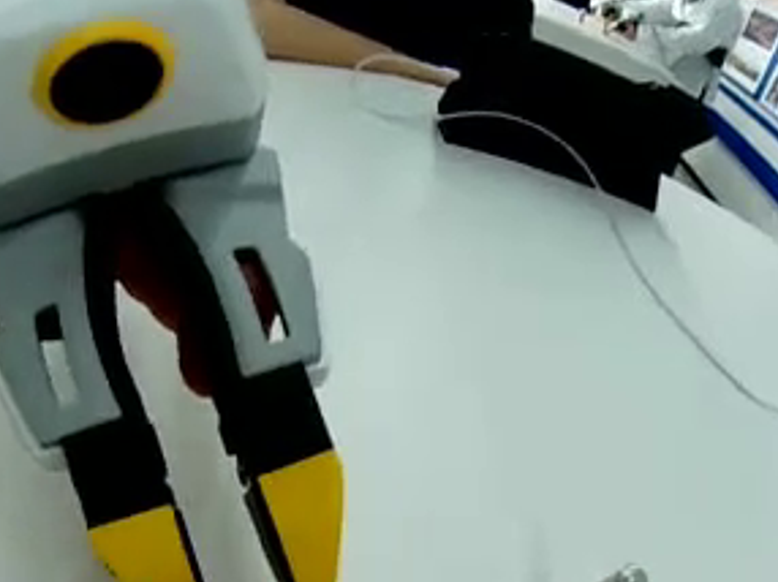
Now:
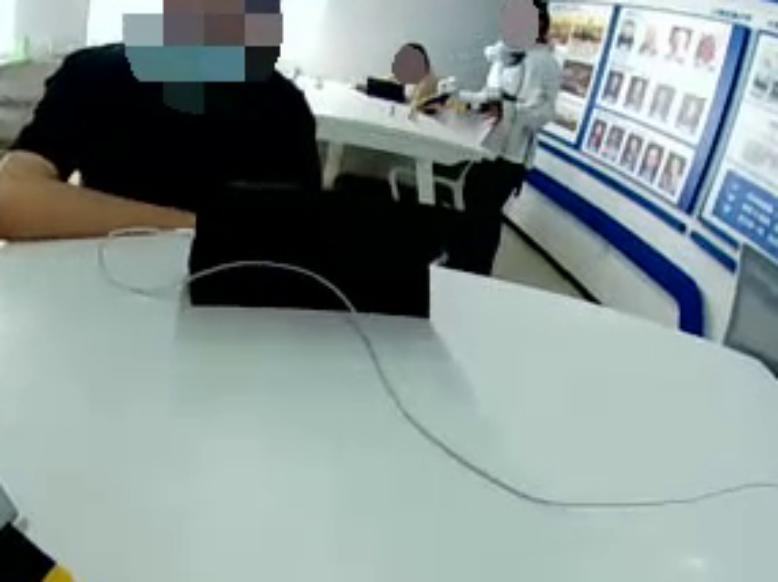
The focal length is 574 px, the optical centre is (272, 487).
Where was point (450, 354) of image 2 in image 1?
[677, 249]
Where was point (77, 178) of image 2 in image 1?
[307, 13]
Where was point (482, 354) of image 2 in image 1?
[702, 258]
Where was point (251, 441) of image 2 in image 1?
[524, 272]
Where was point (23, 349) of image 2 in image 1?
[281, 147]
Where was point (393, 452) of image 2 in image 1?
[642, 317]
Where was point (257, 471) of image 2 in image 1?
[533, 299]
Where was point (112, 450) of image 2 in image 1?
[396, 248]
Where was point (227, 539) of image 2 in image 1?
[515, 351]
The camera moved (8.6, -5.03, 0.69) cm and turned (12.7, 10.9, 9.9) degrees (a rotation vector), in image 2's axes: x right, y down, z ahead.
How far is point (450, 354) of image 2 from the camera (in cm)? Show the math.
Same point in image 1: (677, 249)
Lens distortion: too large to triangulate
Depth by eye: about 47.4 cm
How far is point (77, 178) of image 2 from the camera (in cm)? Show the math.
Same point in image 1: (307, 13)
Lens distortion: too large to triangulate
Depth by eye: about 59.9 cm
